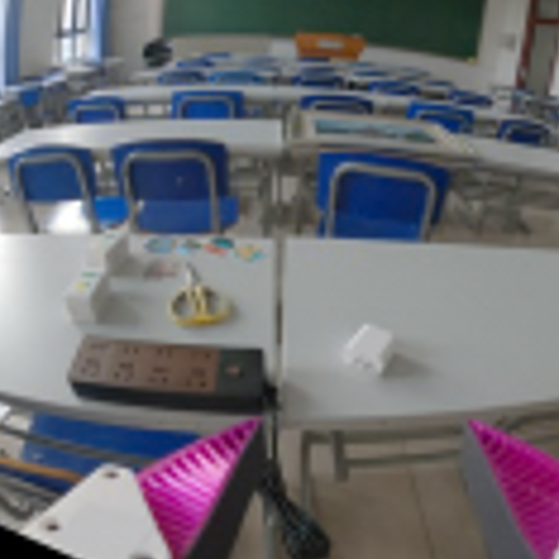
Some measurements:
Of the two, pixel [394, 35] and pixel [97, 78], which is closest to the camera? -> Pixel [97, 78] is in front.
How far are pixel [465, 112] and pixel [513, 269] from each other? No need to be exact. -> Roughly 167 centimetres in a straight line.
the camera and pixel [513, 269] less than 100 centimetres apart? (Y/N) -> Y
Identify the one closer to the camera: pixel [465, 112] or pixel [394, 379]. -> Pixel [394, 379] is closest.
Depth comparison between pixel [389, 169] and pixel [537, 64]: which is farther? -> The more distant is pixel [537, 64].
